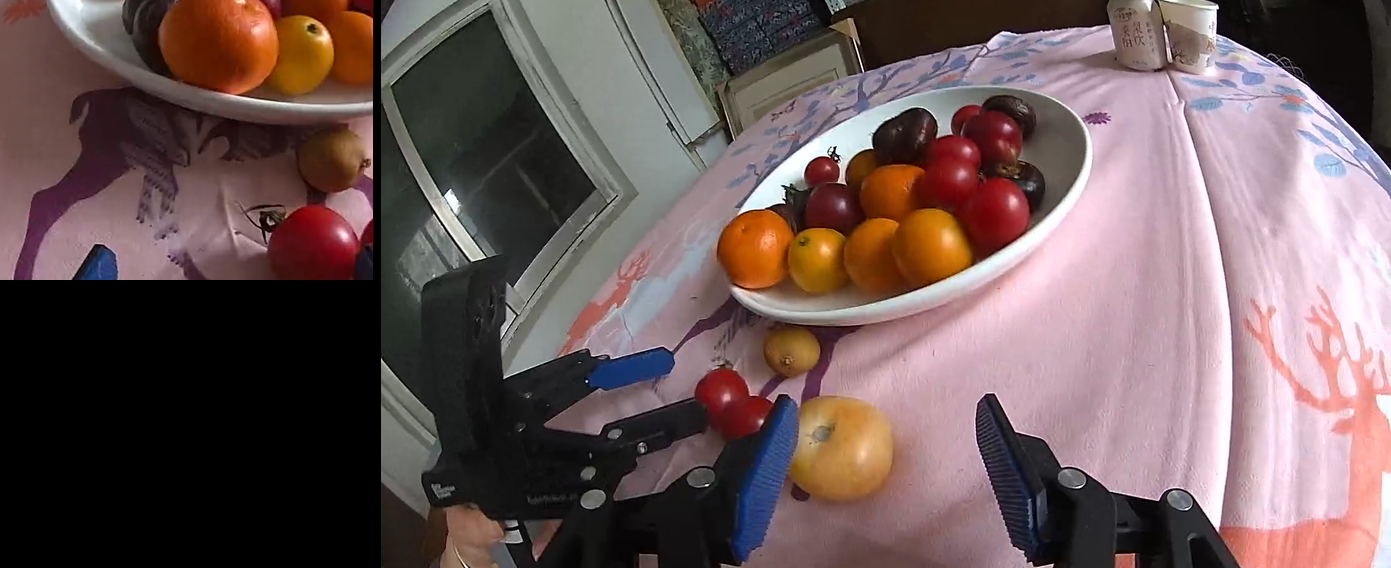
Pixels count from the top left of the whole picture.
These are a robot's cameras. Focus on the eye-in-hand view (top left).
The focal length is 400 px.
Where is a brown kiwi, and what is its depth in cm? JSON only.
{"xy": [332, 159], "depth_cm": 15.2}
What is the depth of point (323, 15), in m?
0.205
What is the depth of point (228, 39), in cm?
13.7
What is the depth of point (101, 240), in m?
0.142
